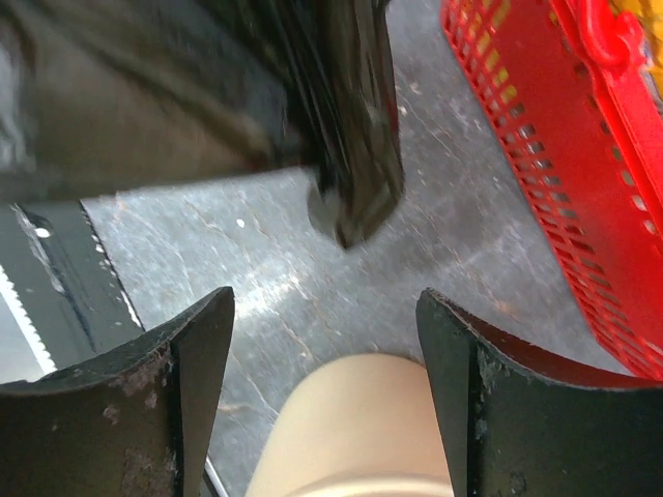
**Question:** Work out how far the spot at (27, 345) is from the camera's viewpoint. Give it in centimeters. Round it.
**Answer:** About 46 cm

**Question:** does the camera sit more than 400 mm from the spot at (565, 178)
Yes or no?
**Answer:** No

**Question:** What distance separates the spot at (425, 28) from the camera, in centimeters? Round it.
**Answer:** About 40 cm

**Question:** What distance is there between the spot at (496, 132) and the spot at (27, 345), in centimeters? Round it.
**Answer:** About 56 cm

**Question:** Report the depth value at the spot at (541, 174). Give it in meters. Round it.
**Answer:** About 0.33 m

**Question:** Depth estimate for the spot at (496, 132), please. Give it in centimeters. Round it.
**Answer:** About 39 cm

